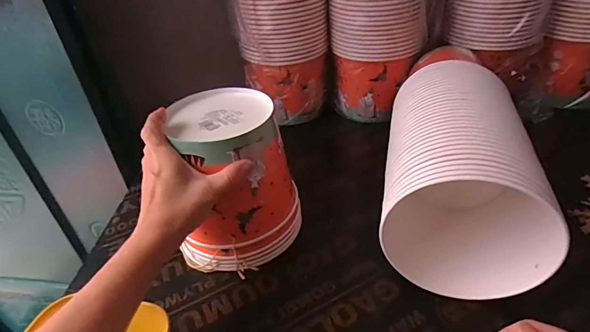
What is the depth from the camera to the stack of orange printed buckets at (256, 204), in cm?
46.8
